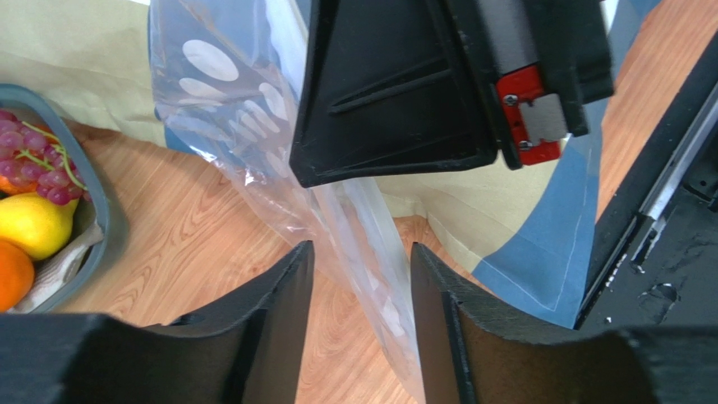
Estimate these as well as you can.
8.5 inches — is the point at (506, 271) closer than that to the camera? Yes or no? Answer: No
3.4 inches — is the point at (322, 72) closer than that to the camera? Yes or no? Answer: No
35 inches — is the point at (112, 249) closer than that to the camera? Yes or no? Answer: Yes
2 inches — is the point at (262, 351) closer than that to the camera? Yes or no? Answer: No
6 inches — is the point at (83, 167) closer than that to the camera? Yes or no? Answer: No
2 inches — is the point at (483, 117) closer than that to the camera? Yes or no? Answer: No
